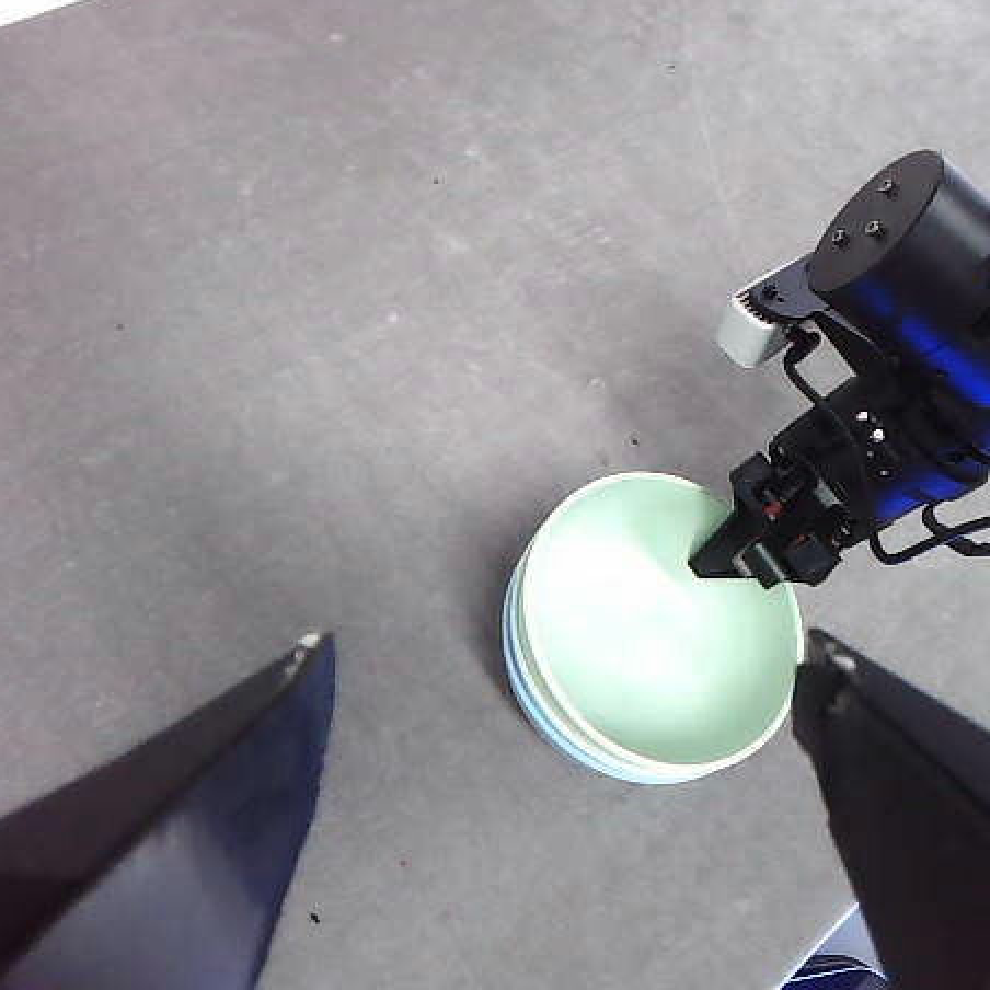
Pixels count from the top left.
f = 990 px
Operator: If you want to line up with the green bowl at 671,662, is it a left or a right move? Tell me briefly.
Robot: Easy: right.
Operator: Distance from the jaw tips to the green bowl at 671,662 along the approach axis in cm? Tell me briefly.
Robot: 30.2 centimetres.
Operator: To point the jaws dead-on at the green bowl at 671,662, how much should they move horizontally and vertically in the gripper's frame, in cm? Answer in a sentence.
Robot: It's 5.0 centimetres to the right and 18.6 centimetres down.
